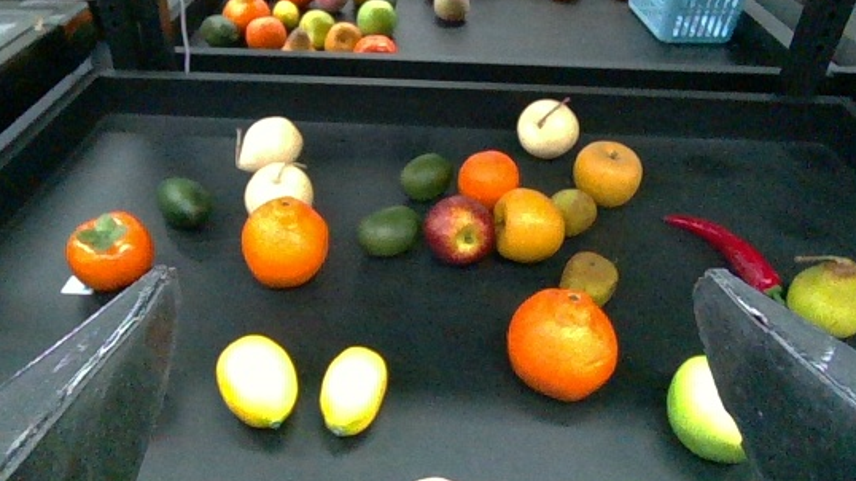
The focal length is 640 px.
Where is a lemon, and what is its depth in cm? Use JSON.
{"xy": [354, 391], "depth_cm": 55.1}
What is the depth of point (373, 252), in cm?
75.2
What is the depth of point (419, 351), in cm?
63.6
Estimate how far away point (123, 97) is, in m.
1.052
